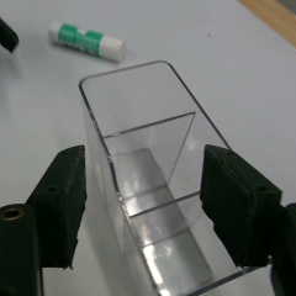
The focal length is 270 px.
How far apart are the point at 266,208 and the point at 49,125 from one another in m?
0.228

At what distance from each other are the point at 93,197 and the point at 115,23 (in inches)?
10.48

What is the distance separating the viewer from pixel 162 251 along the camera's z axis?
0.676 feet

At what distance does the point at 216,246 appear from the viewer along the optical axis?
0.701ft

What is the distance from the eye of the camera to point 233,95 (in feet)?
1.018

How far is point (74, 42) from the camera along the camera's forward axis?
31.6cm

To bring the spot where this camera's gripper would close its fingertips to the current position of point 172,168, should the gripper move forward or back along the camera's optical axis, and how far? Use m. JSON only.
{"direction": "forward", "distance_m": 0.105}

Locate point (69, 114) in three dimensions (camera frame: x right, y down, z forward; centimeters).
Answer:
(-8.1, -3.5, 27.2)

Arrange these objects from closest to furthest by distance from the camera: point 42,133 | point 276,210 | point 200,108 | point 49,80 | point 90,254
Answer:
point 276,210 < point 200,108 < point 90,254 < point 42,133 < point 49,80

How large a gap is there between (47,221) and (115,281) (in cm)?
13.9

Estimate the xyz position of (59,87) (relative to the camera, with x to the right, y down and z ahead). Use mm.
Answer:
(-99, -69, 293)

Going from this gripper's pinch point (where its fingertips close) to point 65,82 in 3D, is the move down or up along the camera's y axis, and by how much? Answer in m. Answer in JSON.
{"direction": "up", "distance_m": 0.082}

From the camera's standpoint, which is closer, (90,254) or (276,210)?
(276,210)

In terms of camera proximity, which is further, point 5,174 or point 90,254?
point 5,174

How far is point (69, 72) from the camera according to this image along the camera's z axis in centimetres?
30.8

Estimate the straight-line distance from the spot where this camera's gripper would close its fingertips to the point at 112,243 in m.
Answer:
0.117

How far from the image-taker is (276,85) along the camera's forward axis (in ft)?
1.070

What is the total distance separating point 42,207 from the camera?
0.073 meters

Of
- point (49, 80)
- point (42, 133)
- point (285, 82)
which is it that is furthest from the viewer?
point (285, 82)

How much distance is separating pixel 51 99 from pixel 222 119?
18.3 cm

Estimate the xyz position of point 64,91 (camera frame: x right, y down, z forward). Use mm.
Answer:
(-92, -62, 289)

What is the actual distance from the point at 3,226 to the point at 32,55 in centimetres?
30.9

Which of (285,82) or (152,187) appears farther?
(285,82)

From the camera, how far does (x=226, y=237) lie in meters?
0.091

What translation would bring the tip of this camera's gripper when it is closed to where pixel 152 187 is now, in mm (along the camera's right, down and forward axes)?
(6, 27, 123)

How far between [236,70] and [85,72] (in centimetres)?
18.1

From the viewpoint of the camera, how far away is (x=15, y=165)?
0.760 ft
